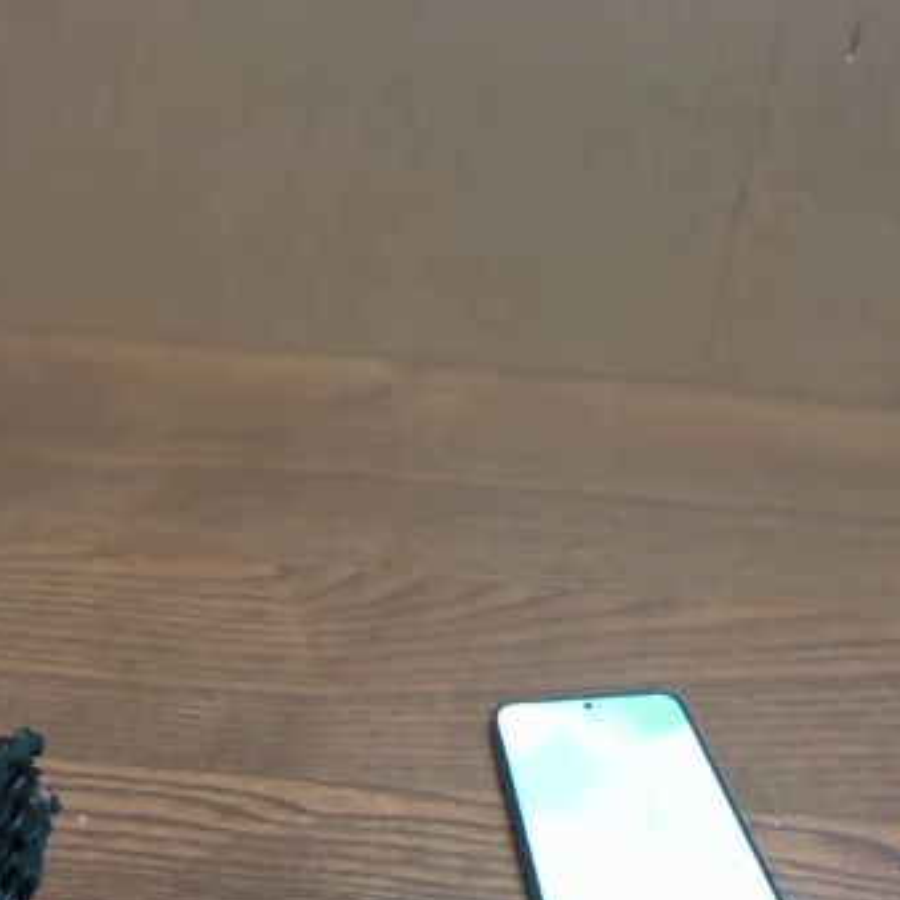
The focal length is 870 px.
Using the gripper's own axes, the move from the fingertips to the phone is 6.0 cm right, 15.6 cm down and 11.5 cm forward.
